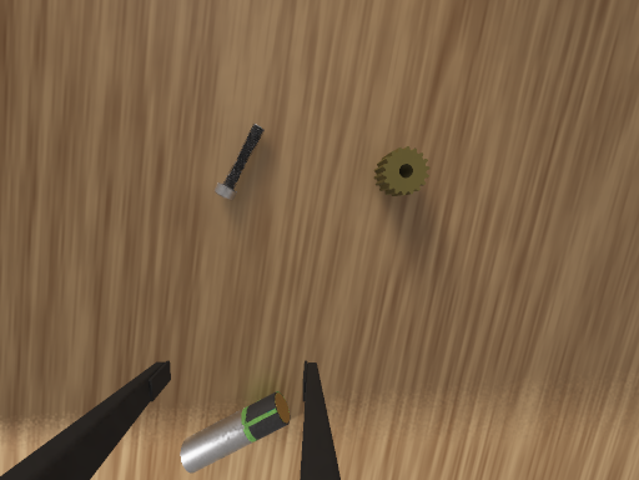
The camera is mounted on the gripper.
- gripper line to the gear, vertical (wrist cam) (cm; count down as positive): -9.9
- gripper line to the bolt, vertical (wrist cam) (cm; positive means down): -10.3
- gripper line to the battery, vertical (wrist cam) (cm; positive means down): 6.3
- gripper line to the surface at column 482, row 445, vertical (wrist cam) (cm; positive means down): 9.5
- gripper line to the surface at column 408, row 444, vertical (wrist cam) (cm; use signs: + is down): 9.3
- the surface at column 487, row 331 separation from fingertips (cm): 16.6
